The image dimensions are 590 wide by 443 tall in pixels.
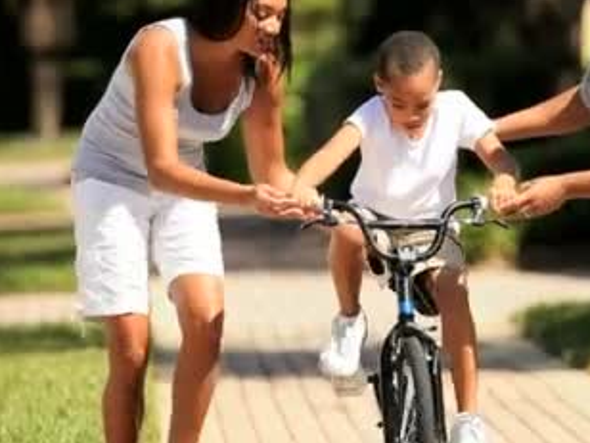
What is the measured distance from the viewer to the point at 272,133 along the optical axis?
7.61m

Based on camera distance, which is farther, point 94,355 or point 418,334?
point 94,355

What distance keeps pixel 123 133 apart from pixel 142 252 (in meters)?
0.35

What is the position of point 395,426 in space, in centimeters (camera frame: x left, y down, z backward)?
(-29, 59, -741)

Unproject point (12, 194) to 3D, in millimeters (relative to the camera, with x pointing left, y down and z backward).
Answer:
(3246, -308, -29536)

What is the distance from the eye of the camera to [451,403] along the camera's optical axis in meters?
10.4

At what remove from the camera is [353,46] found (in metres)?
36.1

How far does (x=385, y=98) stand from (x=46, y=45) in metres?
35.3

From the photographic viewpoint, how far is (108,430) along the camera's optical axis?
7621 millimetres

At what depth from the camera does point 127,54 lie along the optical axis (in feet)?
24.3

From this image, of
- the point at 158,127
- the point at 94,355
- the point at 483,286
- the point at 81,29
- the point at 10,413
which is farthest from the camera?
the point at 81,29

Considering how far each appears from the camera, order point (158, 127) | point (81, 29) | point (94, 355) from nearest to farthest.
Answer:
point (158, 127), point (94, 355), point (81, 29)

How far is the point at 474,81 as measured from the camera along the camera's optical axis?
855 inches

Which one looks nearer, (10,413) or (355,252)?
(355,252)

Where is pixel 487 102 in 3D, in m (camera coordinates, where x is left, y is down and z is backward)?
(-1.64, -1.01, -21.78)

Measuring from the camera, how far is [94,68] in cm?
4592

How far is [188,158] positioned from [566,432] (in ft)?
10.1

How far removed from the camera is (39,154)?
134ft

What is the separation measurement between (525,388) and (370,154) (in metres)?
4.13

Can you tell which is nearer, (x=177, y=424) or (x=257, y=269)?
(x=177, y=424)

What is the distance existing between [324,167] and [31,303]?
9.47 m

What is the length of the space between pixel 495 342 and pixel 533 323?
39 cm

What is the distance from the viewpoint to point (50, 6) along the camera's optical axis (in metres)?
42.4
